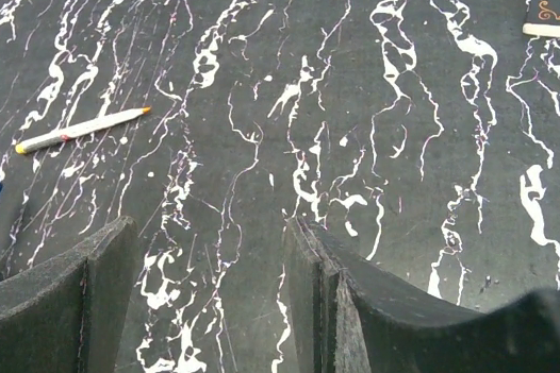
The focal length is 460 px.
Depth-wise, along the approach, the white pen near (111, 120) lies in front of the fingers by 9 inches.
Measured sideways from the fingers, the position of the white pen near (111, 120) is 4 inches left.
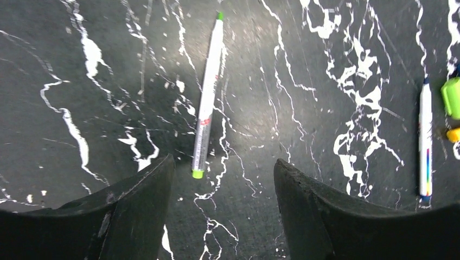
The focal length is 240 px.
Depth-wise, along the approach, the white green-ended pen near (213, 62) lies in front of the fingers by 3 inches.
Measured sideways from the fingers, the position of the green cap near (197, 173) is 1 inch left.
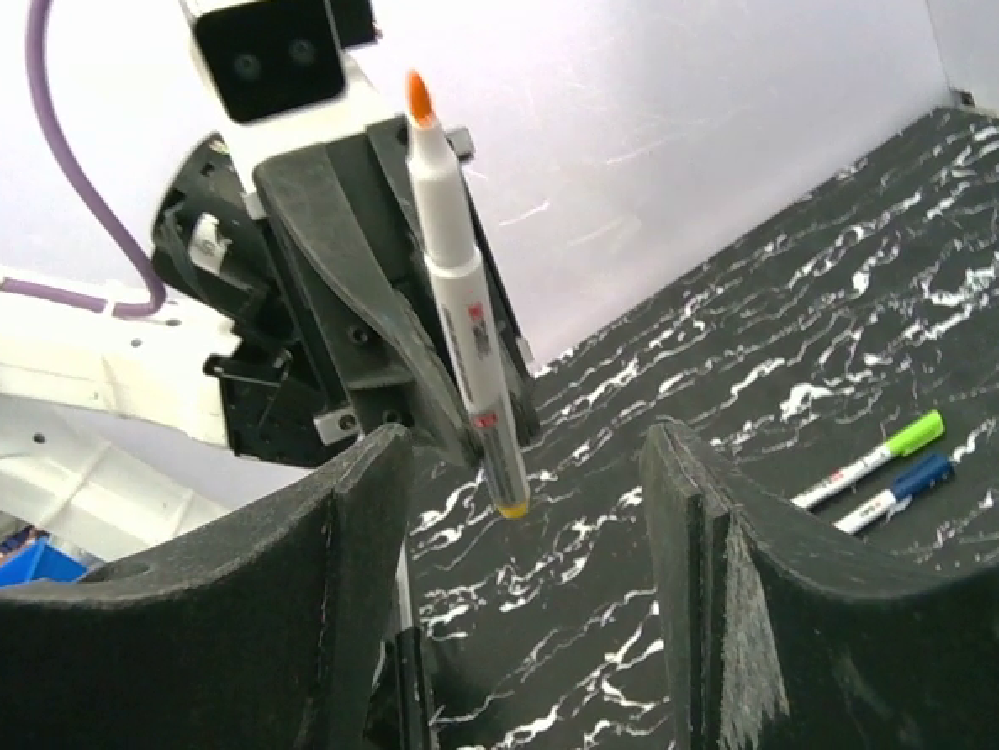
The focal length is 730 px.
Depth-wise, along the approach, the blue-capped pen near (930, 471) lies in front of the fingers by 6 inches.
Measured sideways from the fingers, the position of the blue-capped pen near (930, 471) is 9 inches right.
